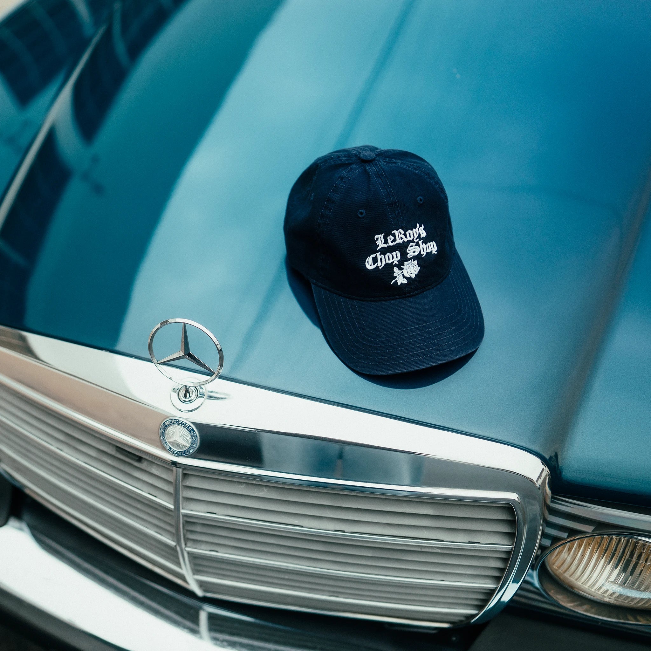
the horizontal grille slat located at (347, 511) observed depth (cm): 101.9
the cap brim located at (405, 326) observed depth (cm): 106.8
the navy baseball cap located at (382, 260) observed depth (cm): 107.2
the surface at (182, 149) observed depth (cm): 118.6
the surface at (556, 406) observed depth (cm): 101.1
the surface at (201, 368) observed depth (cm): 101.6
